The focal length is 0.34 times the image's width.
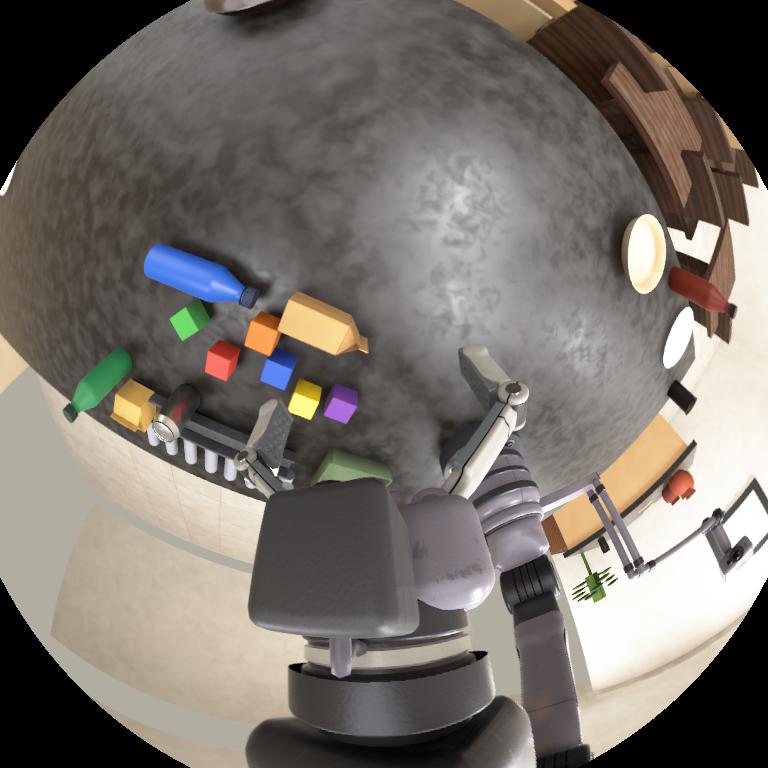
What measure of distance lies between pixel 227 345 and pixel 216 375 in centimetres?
5.3

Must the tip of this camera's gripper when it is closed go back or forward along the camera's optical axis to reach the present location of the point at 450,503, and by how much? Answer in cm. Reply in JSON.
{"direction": "back", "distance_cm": 7.7}

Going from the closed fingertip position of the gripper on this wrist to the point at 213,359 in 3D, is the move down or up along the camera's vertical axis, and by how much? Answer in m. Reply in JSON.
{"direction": "up", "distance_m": 0.039}

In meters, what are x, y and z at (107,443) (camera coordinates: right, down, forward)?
(-3.249, 0.699, 1.727)

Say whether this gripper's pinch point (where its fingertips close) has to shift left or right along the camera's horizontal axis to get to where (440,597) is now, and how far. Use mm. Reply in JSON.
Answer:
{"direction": "right", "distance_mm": 18}

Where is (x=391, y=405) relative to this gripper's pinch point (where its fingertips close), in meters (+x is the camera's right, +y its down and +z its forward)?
(0.021, 0.040, 0.354)

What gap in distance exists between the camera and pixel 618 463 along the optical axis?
219.7 centimetres

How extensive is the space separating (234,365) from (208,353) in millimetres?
56

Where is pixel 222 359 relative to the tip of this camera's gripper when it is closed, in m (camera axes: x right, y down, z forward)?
(-0.246, -0.039, 0.222)

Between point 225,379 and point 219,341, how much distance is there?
0.066 meters

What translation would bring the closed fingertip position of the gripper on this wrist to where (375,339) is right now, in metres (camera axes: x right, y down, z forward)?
(-0.006, -0.071, 0.276)

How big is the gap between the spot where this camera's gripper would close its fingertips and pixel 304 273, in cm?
28.1

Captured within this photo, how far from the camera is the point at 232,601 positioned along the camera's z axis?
3.460 meters

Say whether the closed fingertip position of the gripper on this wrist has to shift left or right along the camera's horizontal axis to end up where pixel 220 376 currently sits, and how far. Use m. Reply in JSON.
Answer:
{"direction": "left", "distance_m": 0.261}

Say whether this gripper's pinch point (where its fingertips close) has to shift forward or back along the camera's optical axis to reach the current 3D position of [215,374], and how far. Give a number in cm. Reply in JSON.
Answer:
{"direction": "forward", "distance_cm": 23.5}

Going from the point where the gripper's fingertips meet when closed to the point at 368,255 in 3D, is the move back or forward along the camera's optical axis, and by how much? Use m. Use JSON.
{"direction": "forward", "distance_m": 0.200}

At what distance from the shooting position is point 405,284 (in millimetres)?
358

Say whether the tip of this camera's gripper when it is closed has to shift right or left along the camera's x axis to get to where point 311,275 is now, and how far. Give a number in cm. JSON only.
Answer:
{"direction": "left", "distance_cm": 9.6}

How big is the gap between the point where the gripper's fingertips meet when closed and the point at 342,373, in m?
0.313

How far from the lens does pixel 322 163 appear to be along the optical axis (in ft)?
0.812
